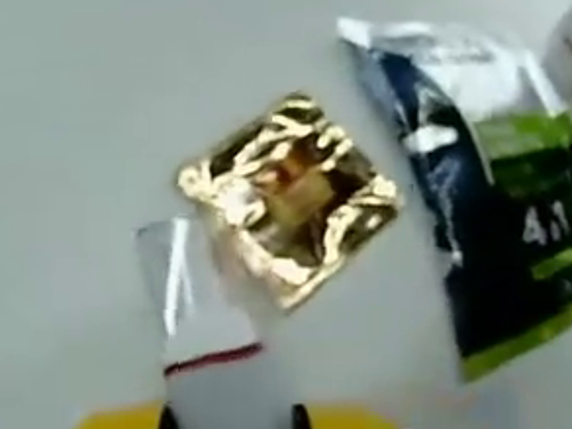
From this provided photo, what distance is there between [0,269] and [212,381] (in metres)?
0.091

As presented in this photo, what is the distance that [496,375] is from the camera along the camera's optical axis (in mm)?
137

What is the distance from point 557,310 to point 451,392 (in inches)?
2.48

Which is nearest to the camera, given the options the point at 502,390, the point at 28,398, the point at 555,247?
the point at 28,398

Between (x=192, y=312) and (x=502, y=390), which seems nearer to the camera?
(x=192, y=312)

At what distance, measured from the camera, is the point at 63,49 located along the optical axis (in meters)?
0.161

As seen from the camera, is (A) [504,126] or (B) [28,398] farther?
(A) [504,126]

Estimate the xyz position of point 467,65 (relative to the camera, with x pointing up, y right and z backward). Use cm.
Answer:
(7.5, 9.4, -18.8)

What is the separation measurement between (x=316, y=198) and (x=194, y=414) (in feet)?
0.279

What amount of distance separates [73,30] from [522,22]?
0.262m

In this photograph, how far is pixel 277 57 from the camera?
0.172 m

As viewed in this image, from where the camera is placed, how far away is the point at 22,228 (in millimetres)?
131

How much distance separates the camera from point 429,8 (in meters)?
0.203

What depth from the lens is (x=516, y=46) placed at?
20.5 centimetres

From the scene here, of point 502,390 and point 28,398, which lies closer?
point 28,398

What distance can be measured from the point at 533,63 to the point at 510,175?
9.2 cm

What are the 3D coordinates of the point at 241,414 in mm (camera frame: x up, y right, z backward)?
(-51, -10, -97)

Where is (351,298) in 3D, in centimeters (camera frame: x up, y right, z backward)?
(-2.8, 2.3, -14.0)

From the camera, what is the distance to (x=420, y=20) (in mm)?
197

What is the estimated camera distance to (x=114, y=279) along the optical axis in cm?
13.0

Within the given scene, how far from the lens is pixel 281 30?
0.179 metres

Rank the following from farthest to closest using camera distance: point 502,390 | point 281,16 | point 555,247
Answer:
1. point 281,16
2. point 555,247
3. point 502,390

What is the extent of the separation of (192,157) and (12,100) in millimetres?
89
